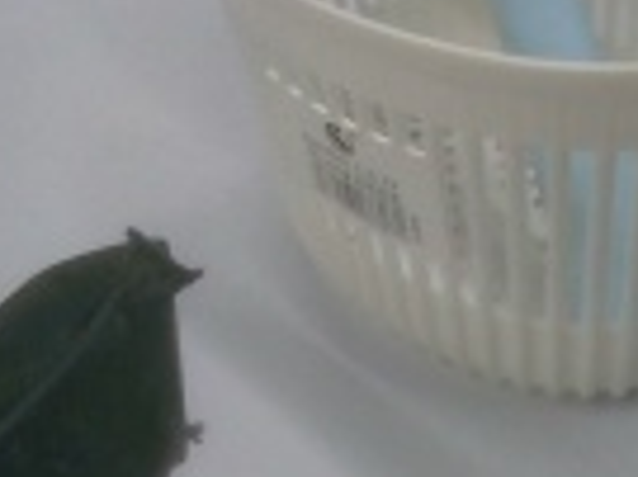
Q: Tell me how far into the scene pixel (290, 361) sits, measured from the camera.
A: 10.4 in.
Q: Distance between pixel (555, 238) and pixel (21, 73) please
A: Best guess: 9.2 in.
Q: Which has the larger depth value, pixel (295, 106) or pixel (25, 356)?
A: Pixel (295, 106).
Q: What's the length of the vector from pixel (25, 356) to pixel (101, 460)?
A: approx 0.4 in
Q: Camera distance of pixel (21, 73)?
A: It's about 14.6 in away.
Q: Ranking pixel (555, 238) and pixel (101, 460) by distance from the camera, which comes out farther?
A: Pixel (555, 238) is more distant.
Q: Measure the straight-line distance from pixel (181, 125) to pixel (295, 106).
A: ~5.2 in
